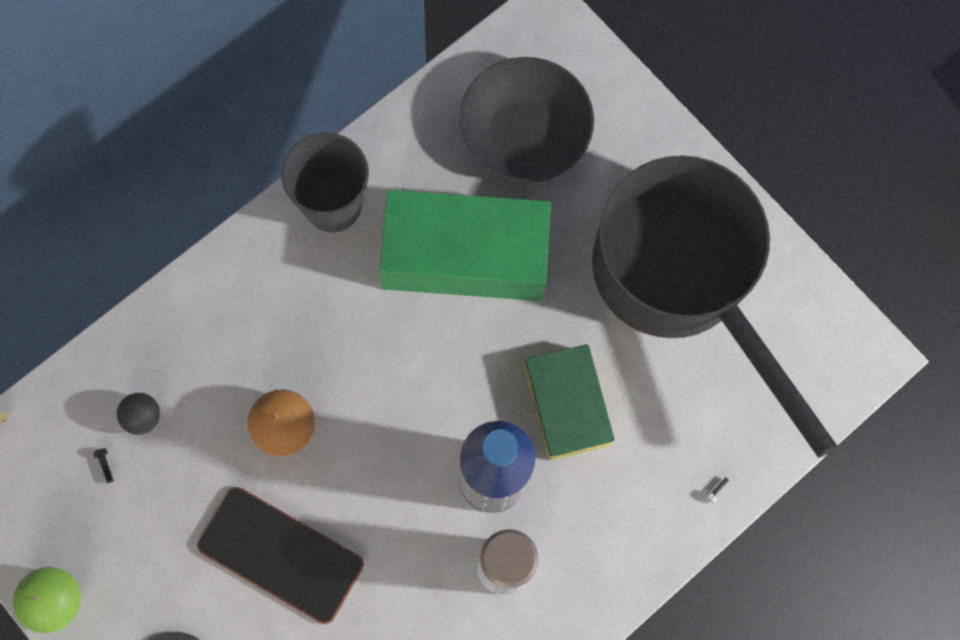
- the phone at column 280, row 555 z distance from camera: 4 ft
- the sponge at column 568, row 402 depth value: 4 ft
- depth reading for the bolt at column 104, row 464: 4 ft
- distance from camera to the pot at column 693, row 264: 5 ft
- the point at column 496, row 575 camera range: 4 ft
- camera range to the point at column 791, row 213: 8 ft
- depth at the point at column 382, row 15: 6 ft
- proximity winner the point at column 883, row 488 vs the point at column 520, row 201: The point at column 520, row 201
